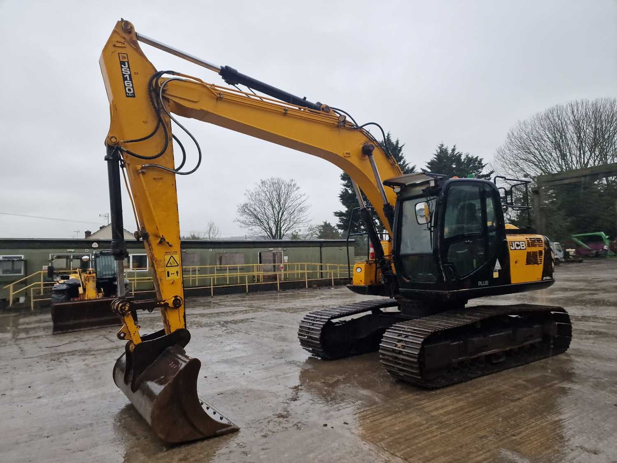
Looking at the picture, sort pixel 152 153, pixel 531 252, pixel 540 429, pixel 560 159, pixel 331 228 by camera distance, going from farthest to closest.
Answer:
pixel 331 228, pixel 560 159, pixel 531 252, pixel 152 153, pixel 540 429

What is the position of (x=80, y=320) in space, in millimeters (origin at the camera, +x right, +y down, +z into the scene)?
(-5642, 2191, 10562)

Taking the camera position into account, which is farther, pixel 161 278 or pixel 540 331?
pixel 540 331

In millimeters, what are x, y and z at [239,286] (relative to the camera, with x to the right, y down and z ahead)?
(-3009, 2431, 18719)

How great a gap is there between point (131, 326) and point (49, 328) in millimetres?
8435

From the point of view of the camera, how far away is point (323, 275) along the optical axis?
21359mm

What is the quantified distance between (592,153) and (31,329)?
36.6 meters

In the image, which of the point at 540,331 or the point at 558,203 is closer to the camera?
the point at 540,331

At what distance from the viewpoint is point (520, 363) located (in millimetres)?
5828

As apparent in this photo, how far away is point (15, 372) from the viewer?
641 centimetres

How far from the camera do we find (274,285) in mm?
19469

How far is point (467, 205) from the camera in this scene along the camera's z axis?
5.61m

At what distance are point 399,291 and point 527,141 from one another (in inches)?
1330

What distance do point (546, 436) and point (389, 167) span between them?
159 inches

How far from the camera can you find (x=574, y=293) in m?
13.7

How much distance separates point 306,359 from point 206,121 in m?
3.75

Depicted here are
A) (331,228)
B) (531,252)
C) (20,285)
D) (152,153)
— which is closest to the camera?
(152,153)

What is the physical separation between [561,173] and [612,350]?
68.5 ft

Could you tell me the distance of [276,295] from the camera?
17078mm

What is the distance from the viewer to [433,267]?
5422 millimetres

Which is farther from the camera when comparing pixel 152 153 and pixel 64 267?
pixel 64 267

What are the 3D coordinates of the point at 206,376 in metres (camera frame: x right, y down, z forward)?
(-1.38, 1.96, 5.80)

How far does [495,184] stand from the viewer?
5996mm
